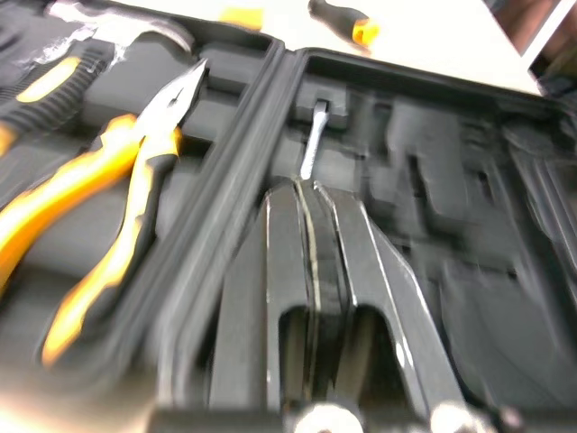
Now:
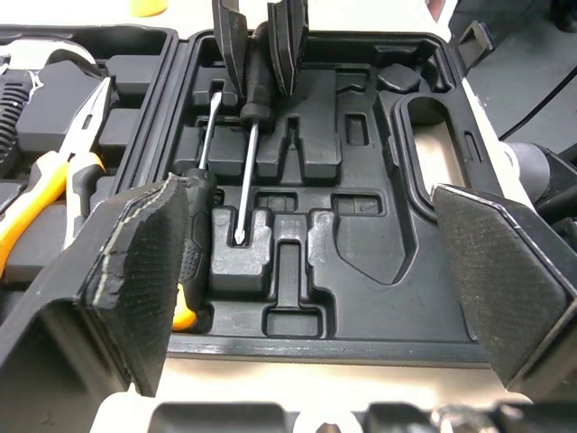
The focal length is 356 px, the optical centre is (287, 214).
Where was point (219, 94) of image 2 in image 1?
[325, 113]
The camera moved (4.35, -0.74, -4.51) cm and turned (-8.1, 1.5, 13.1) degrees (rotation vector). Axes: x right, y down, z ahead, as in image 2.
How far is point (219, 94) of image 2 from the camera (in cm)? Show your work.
Match in image 1: (325, 113)
Lens distortion: small
Corrected for the turn = (325, 113) rotated by (8.1, -1.5, -13.1) degrees = (286, 51)
Shift in x = 286 - 219 = 67 px
Pixels from centre = 286 - 287 = -1 px
Depth = (focal length × move right - pixels from centre × move ahead) / shift = (356 × 4.35 - (-1) × (-4.51)) / 67 = (1548.6 - 4.51) / 67 = 1544.09 / 67 = 23.0 cm
